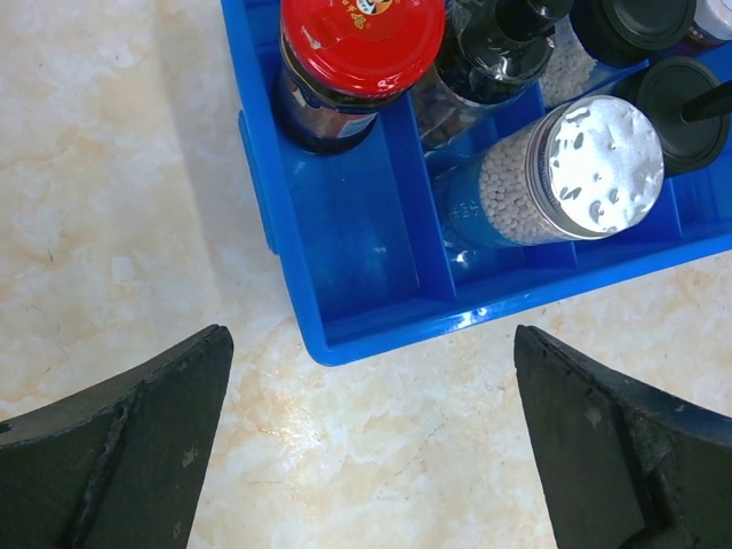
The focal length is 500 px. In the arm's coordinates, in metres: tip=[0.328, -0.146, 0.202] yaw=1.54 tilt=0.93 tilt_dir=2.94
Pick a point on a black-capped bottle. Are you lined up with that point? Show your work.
Black-capped bottle: at (628, 23)
Where the gripper would land if lowered vertically: (324, 322)
Error right in the image ≈ 0.149 m
Error up in the image ≈ 0.153 m
Image right, in the arm's axes = (cos(yaw), sin(yaw)) = (cos(1.54), sin(1.54)) = (0.031, 1.000)
Image up, in the arm's axes = (-sin(yaw), cos(yaw)) = (-1.000, 0.031)
Move = error right × image right + error up × image up = 0.149 × (0.031, 1.000) + 0.153 × (-1.000, 0.031) = (-0.148, 0.154) m
Target = tip + move = (0.328, -0.146) + (-0.148, 0.154) = (0.180, 0.008) m
Length of the move = √((-0.148)² + 0.154²) = 0.214 m
Lined up (within 0.02 m)? 0.214 ≥ 0.02, so no
